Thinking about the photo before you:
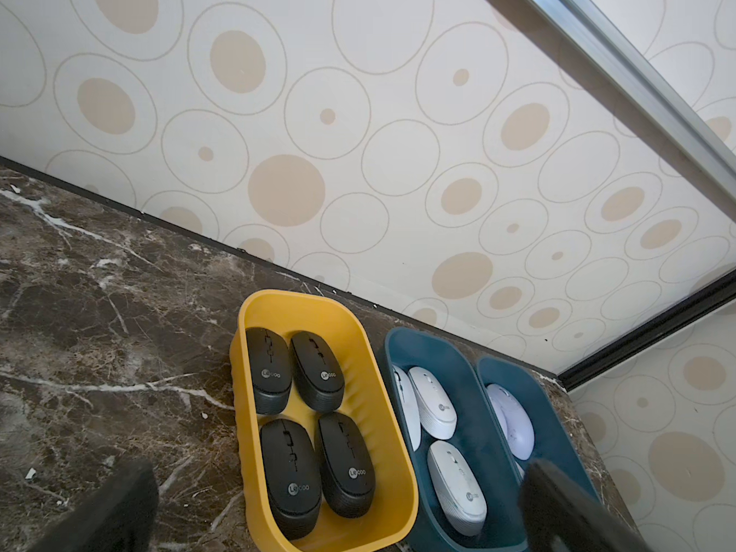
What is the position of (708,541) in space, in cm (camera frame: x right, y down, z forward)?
(55.0, 40.5, 65.1)

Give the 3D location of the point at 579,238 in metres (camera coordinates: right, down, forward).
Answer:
(0.336, -0.056, 0.626)

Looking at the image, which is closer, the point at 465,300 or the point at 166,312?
the point at 166,312

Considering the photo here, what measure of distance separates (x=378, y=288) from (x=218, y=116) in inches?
14.01

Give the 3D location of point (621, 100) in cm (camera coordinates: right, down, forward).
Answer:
(30.5, -20.0, 47.6)

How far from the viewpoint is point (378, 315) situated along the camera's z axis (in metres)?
0.61

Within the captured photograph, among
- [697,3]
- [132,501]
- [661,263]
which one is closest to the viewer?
[132,501]

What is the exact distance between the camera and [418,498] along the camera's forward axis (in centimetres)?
35.4

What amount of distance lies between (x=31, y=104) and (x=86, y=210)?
11.9cm

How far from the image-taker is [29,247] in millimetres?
338

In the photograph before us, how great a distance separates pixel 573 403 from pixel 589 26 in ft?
2.48

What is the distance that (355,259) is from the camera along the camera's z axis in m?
0.59

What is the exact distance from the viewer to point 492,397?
59.9cm

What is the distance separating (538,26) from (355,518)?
0.51m

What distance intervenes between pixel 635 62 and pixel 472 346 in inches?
19.09

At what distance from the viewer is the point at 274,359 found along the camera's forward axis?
393 millimetres

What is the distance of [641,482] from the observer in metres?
0.74

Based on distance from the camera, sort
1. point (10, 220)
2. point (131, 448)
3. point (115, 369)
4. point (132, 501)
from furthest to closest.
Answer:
point (10, 220), point (115, 369), point (131, 448), point (132, 501)

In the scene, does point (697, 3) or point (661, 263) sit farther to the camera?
point (661, 263)

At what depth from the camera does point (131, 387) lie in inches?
12.56

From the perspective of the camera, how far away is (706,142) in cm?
48.7

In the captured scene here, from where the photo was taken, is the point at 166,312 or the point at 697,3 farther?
the point at 697,3

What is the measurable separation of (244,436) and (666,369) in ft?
2.68
